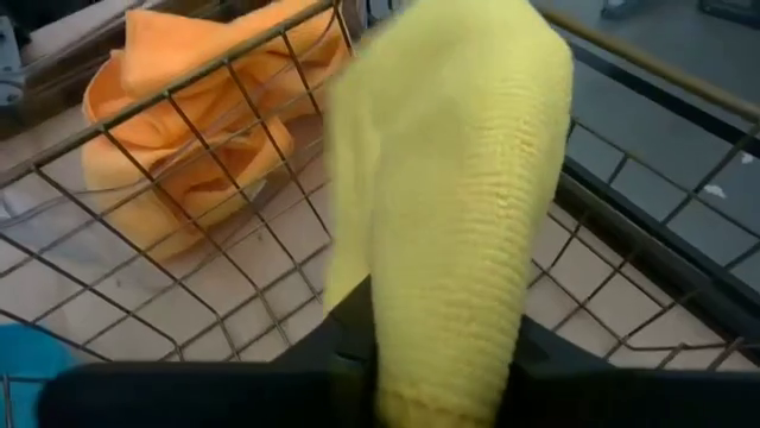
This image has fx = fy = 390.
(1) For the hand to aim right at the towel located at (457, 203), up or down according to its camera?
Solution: For the fingers to point right at the towel located at (457, 203), the wrist-cam view says move up.
